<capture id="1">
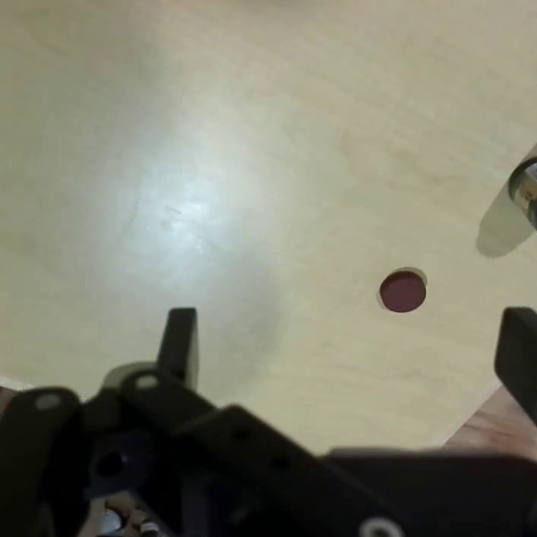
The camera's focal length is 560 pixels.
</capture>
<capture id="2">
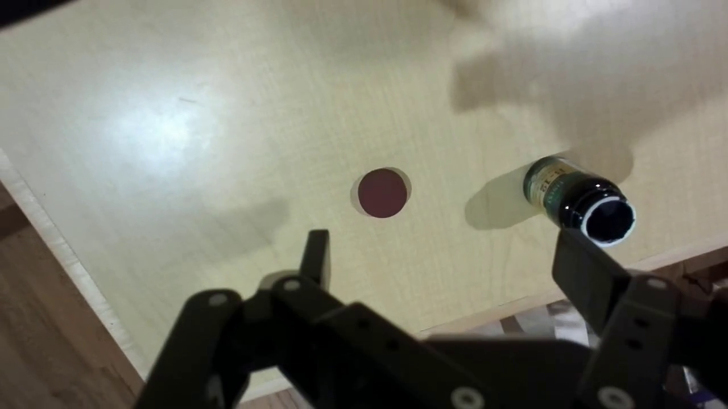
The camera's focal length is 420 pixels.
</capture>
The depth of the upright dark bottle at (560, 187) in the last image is 30.1 cm.
